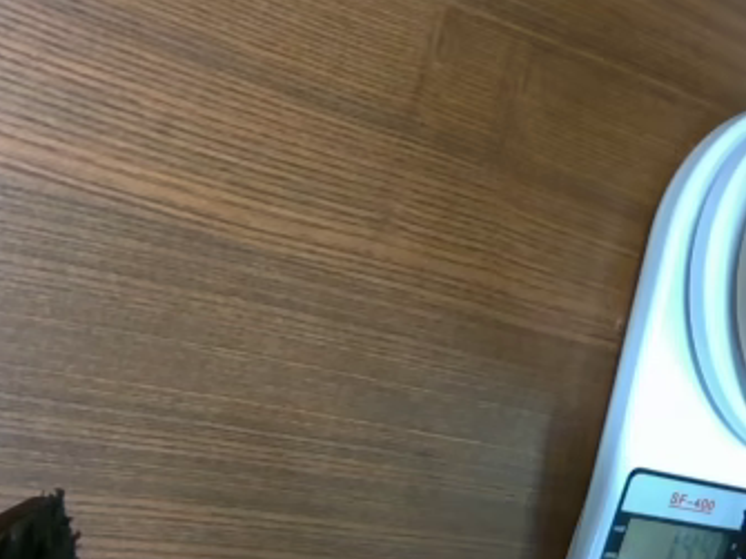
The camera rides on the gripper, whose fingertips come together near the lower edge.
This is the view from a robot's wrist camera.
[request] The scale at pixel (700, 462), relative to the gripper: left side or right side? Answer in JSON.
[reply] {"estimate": "right"}
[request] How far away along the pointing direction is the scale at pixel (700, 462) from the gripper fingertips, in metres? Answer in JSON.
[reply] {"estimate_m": 0.142}
